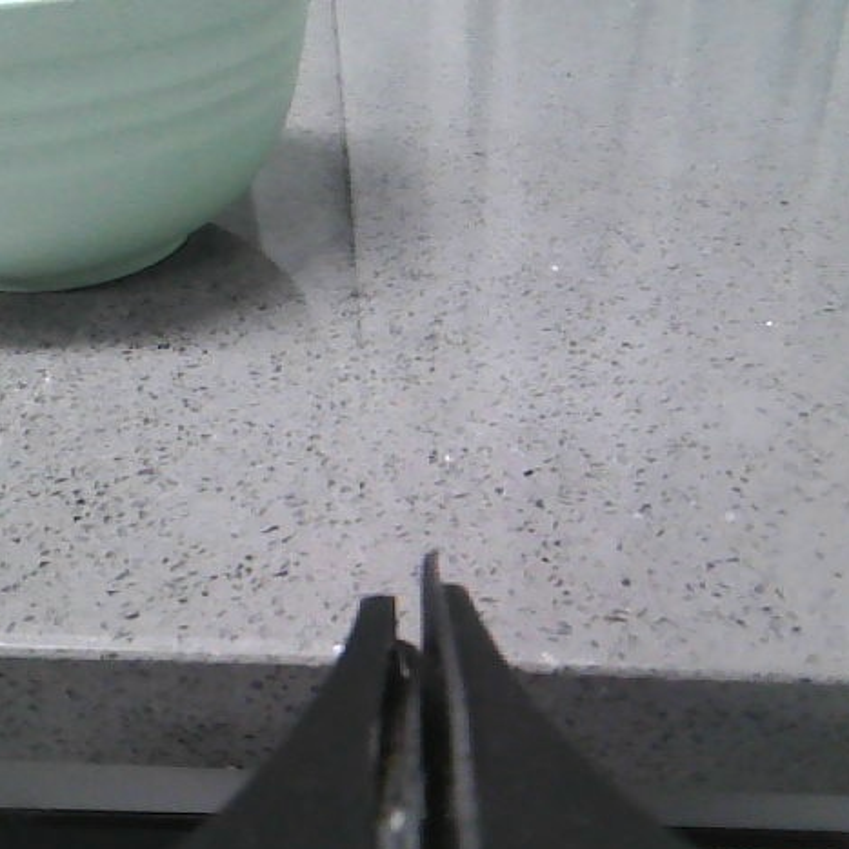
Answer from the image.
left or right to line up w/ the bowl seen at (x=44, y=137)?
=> left
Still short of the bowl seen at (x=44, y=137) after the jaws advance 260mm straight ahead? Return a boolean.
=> false
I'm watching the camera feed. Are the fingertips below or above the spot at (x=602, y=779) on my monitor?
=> above
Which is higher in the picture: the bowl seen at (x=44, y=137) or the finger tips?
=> the bowl seen at (x=44, y=137)
